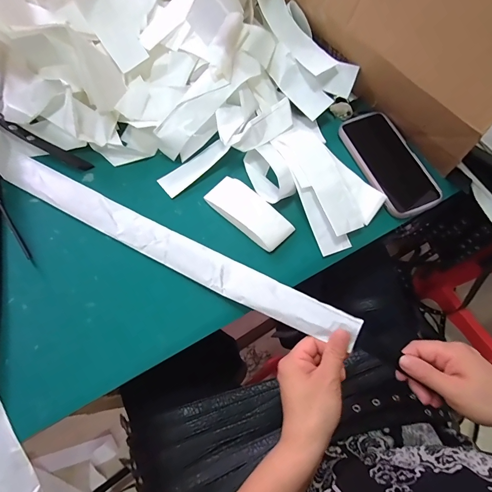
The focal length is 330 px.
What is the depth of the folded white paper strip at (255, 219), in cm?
43.5
